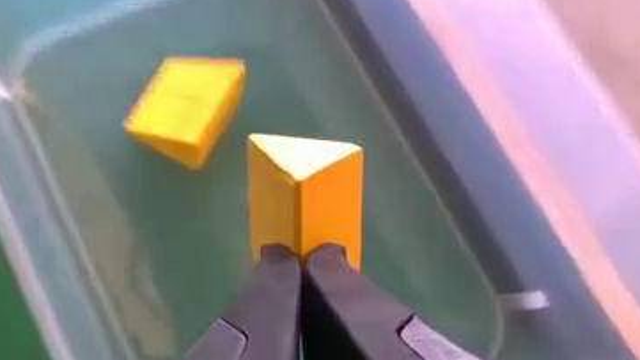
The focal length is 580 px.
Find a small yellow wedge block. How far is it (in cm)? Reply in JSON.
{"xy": [304, 192], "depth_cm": 10.0}
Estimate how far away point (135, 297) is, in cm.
18.4
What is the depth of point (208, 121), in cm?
16.6
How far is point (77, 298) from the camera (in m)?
0.18
